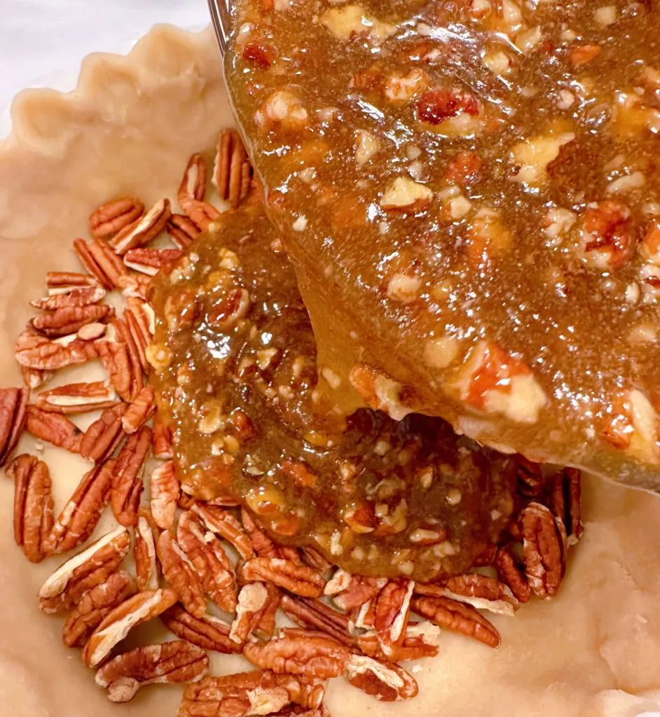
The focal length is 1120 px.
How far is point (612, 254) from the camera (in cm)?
22.4
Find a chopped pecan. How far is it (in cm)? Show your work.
Pixel: (152, 668)
Endpoints: (96, 683), (207, 655)
Span in pixels = √((207 - 96)² + (683 - 655)²) = 114 px
Physical span ≈ 3.0 cm
Depth = focal length · physical span / span in pixels = 1120 · 3.0 / 114 = 29.5 cm
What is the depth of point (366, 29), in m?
0.245
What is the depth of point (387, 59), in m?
0.244
